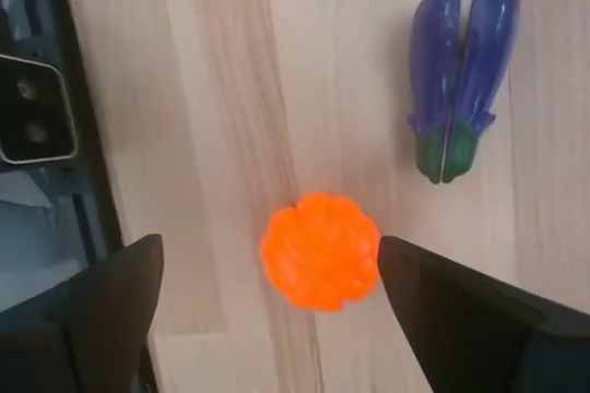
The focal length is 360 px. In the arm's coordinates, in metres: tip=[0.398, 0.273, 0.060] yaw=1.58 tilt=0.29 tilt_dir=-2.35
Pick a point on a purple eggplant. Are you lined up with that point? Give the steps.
Purple eggplant: at (456, 81)
Going straight down, the gripper lands at: (287, 225)
Offset right in the picture ≈ 0.060 m
Offset up in the picture ≈ 0.055 m
Picture right, in the arm's axes = (cos(yaw), sin(yaw)) = (cos(1.58), sin(1.58)) = (-0.009, 1.000)
Picture up, in the arm's axes = (-sin(yaw), cos(yaw)) = (-1.000, -0.009)
Move = offset right · picture right + offset up · picture up = 0.060 · (-0.009, 1.000) + 0.055 · (-1.000, -0.009) = (-0.056, 0.060) m
Goal = tip + move = (0.398, 0.273) + (-0.056, 0.060) = (0.342, 0.333) m
Length of the move = √((-0.056)² + 0.060²) = 0.082 m
Lined up (within 0.02 m)? 0.082 ≥ 0.02, so no
